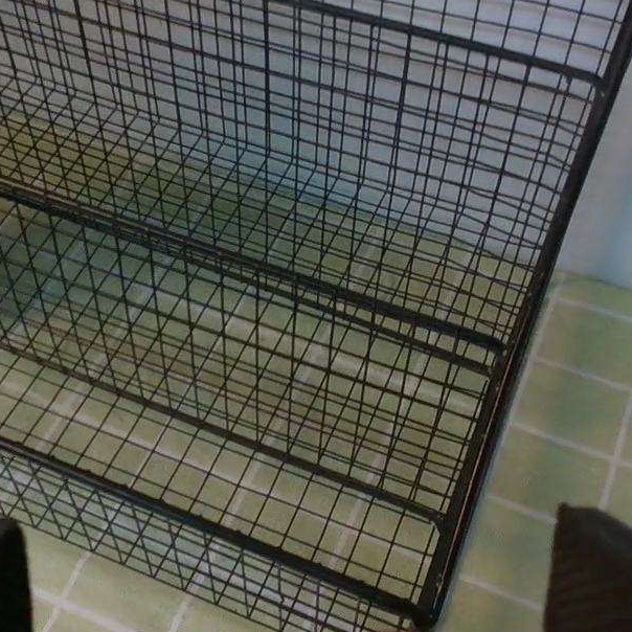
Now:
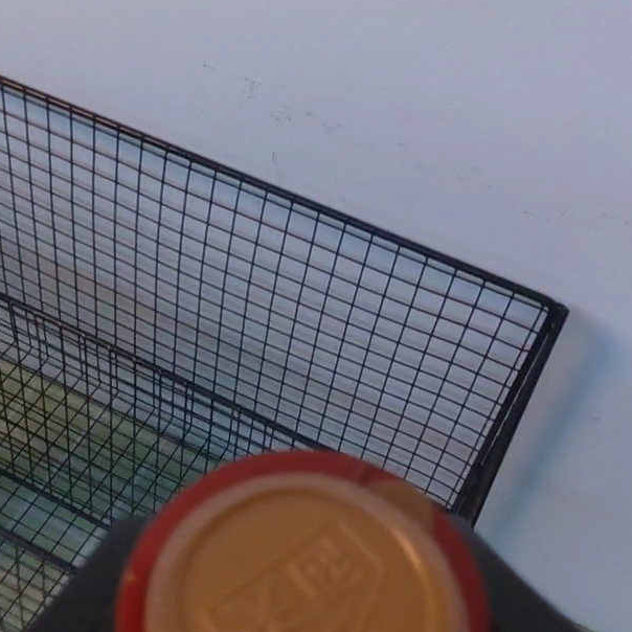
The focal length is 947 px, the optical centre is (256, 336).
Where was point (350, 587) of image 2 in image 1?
moved
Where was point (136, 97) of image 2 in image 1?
out of view
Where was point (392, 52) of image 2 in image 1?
out of view
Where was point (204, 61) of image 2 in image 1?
out of view
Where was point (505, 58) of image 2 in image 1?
out of view
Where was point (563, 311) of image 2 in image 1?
out of view
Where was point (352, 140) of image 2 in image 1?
out of view
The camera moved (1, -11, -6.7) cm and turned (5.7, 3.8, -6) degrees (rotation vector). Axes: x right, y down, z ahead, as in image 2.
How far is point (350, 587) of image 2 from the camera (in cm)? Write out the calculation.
Same point in image 1: it moved, so can't triangulate
Depth by eye: about 7.8 cm
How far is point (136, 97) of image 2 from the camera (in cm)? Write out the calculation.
Same point in image 1: out of view, so can't triangulate
Depth by eye: about 42.9 cm
